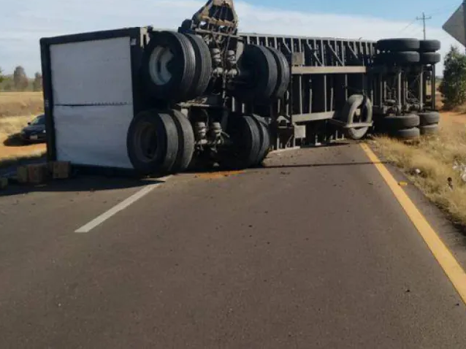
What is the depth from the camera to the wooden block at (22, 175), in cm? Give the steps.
Opposite edges: (22, 165), (22, 183)
True span across the line of sight ≈ 34.7 cm
Apparent span = 183 − 165 = 18 px
Focal length ≈ 600 px
Distance from the camera = focal length × true span ÷ apparent span = 600 × 34.7 ÷ 18 = 1156.7 cm
